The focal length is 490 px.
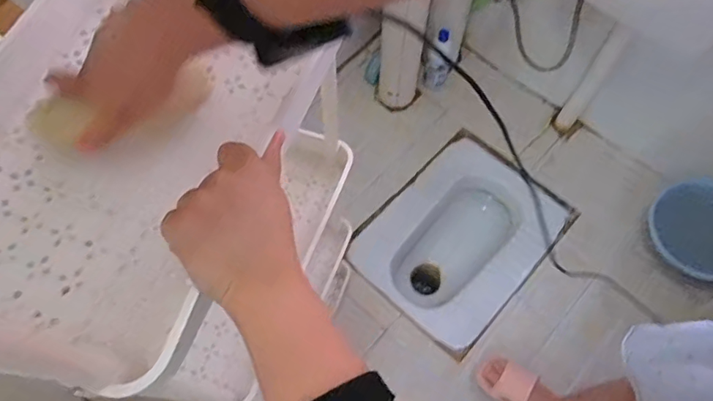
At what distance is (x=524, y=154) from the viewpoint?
4.649ft

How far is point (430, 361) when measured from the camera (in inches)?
46.36

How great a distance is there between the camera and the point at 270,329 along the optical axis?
0.276m

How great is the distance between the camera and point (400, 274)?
1.391m

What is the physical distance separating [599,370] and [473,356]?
0.305 meters

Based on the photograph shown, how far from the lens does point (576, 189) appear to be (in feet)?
4.543

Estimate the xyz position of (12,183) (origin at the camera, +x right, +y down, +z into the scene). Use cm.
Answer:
(-27.4, -1.4, 39.4)

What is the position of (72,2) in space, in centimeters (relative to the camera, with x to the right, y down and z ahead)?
(-25.3, -17.6, 44.0)

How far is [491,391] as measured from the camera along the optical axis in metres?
1.110

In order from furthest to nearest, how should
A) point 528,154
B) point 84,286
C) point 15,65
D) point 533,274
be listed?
point 528,154 > point 533,274 > point 15,65 > point 84,286

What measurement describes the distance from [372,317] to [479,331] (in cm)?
26.8

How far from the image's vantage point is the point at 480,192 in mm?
1438

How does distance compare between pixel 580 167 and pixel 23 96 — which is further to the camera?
pixel 580 167

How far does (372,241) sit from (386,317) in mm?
256

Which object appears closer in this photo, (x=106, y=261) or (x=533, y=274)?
(x=106, y=261)

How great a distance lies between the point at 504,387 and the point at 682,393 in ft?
1.876

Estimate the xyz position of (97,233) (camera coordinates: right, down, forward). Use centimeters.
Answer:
(-19.8, 2.5, 37.8)

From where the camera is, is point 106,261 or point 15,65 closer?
point 106,261

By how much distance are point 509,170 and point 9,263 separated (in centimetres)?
126.4

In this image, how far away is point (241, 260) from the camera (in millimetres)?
290

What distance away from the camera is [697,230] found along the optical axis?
3.859 feet

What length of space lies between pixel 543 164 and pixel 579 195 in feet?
0.428

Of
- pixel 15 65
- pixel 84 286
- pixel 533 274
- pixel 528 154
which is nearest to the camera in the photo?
pixel 84 286
